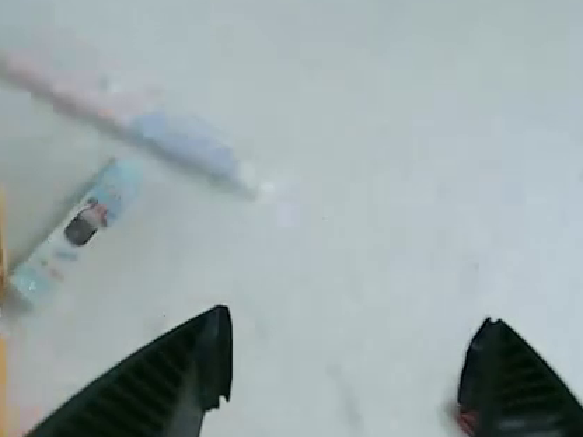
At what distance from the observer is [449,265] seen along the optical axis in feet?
0.838

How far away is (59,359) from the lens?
8.81 inches

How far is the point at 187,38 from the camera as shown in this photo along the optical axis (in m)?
0.262

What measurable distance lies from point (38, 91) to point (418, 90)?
0.156m

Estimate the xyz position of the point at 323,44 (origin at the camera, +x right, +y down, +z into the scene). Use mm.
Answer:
(13, -74, 271)

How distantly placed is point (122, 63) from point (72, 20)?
0.027 meters

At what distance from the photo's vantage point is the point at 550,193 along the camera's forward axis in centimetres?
26.9

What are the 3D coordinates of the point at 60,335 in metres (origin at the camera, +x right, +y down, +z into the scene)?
(-0.083, 0.042, 0.226)

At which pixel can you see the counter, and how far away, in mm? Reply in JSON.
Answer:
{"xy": [451, 129], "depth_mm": 270}

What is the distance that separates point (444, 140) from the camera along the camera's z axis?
26.8cm

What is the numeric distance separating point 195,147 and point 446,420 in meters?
0.143

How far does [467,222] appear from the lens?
261mm

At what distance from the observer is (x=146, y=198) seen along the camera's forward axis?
244 millimetres

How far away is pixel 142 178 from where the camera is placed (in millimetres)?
245
